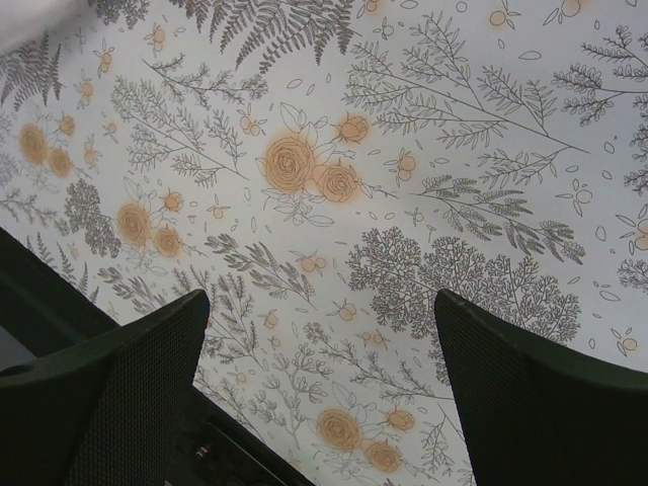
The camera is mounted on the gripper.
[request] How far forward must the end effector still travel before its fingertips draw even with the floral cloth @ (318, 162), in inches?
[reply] Roughly 6.0 inches.
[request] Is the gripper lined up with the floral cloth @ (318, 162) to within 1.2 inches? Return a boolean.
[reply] False
